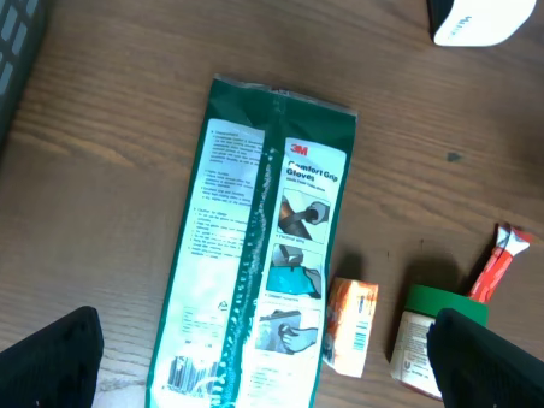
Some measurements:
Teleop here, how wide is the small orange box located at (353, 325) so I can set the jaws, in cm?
3 cm

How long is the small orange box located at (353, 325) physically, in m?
0.08 m

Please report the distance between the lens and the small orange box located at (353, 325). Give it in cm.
32 cm

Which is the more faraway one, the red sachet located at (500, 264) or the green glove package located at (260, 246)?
the red sachet

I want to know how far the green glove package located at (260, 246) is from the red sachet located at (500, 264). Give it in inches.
10 in

